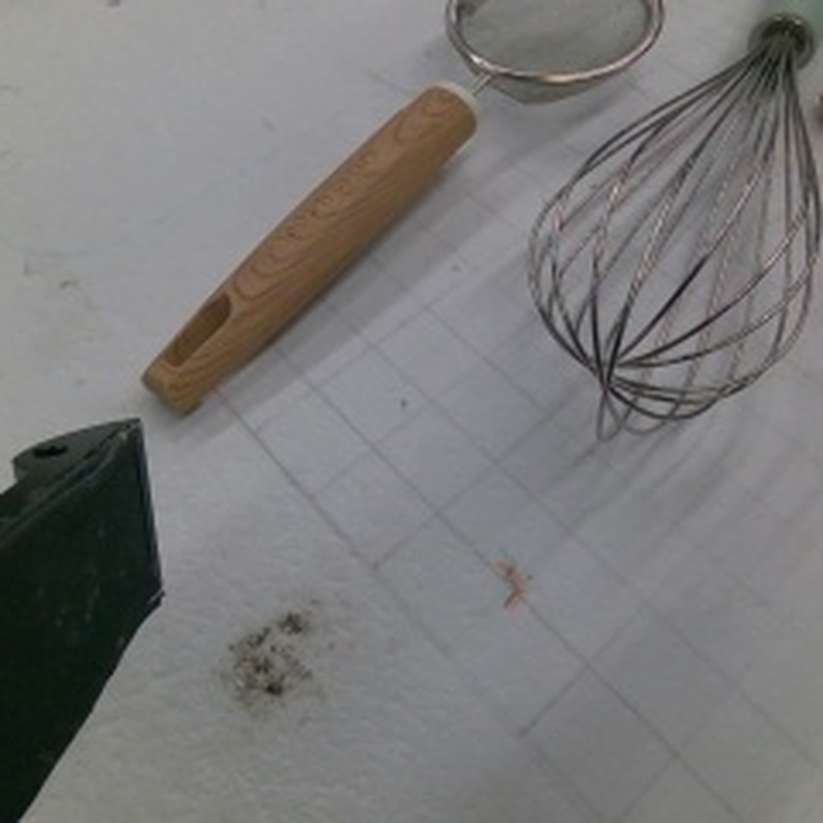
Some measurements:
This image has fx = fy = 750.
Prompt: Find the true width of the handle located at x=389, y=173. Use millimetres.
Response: 20 mm

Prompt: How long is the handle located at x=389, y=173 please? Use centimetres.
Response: 12.2 cm

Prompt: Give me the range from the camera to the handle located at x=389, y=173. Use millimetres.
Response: 203 mm

